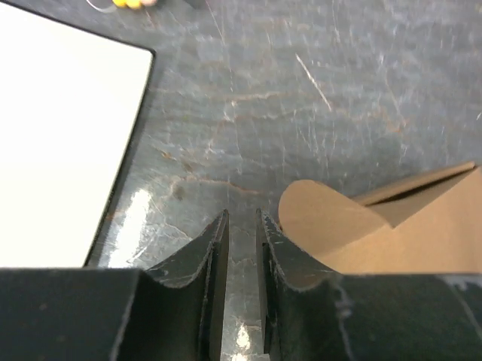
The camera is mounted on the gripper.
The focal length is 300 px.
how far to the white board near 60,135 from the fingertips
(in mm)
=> 179
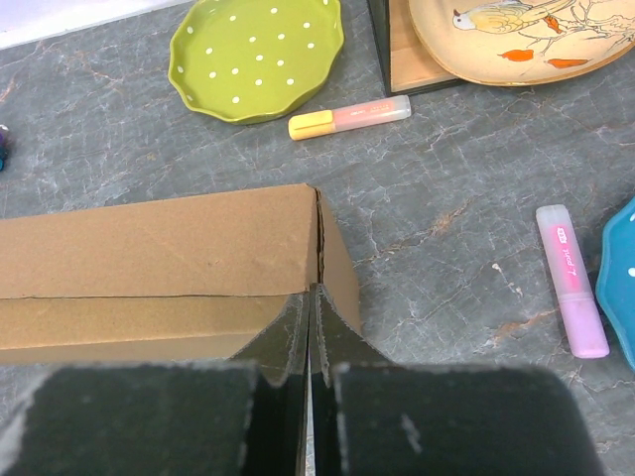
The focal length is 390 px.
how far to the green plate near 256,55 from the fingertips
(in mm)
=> 354
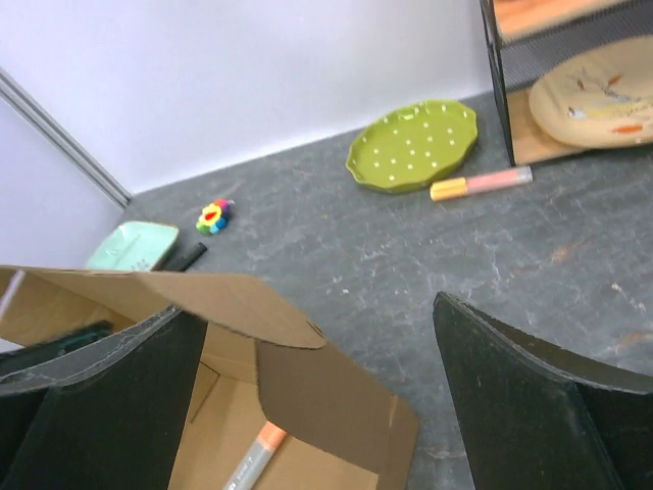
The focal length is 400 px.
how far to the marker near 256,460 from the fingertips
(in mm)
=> 287
